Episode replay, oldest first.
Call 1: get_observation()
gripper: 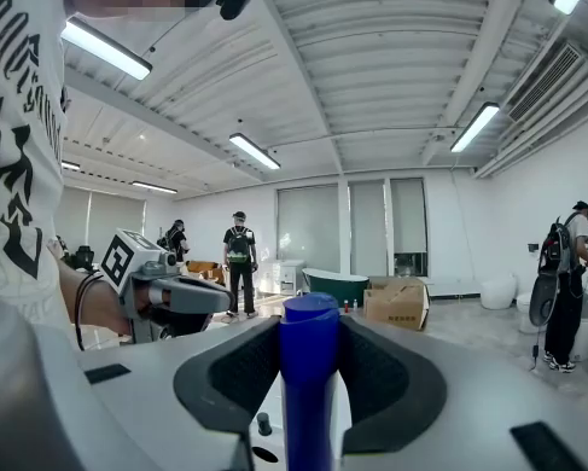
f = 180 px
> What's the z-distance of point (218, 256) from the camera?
about 16.8 feet
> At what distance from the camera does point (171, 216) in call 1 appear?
about 18.9 feet
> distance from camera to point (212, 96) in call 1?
about 5.8 feet
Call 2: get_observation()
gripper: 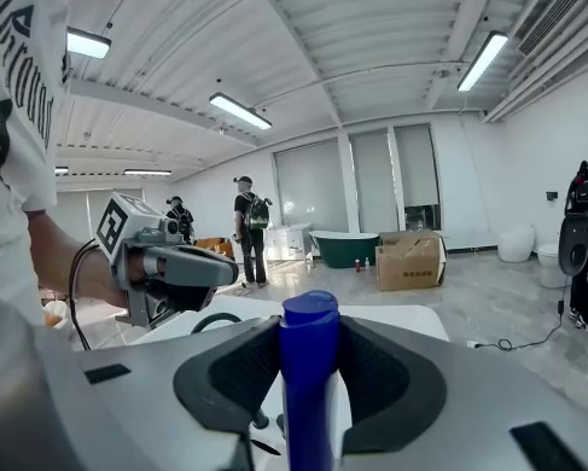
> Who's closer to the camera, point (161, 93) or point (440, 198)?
point (161, 93)
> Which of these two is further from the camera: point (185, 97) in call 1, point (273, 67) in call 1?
point (185, 97) in call 1
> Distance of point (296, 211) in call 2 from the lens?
about 14.0 feet
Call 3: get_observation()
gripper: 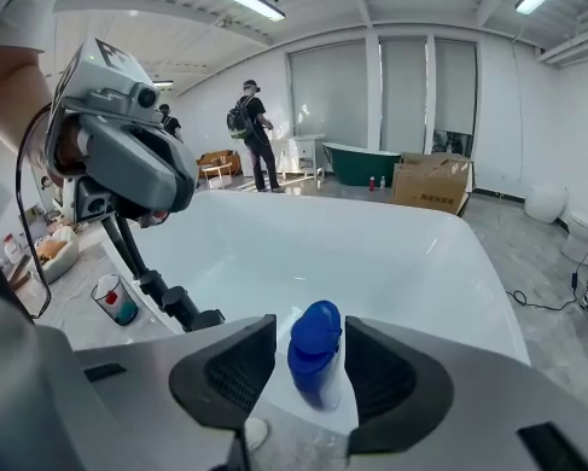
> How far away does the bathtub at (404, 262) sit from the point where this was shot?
about 2.3 feet
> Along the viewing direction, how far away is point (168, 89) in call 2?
about 5.6 feet
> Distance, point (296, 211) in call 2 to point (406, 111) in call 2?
about 10.4 feet
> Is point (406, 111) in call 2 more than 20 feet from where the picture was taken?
no
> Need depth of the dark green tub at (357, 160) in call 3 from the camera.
about 8.7 feet
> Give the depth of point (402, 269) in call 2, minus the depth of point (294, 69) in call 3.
-2.9 feet
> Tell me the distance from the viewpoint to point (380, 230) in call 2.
about 11.8 feet
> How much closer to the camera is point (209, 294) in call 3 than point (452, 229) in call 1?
6.5 feet
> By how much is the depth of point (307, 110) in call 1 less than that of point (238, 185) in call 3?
5.3 feet
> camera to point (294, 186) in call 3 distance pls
about 10.7 feet
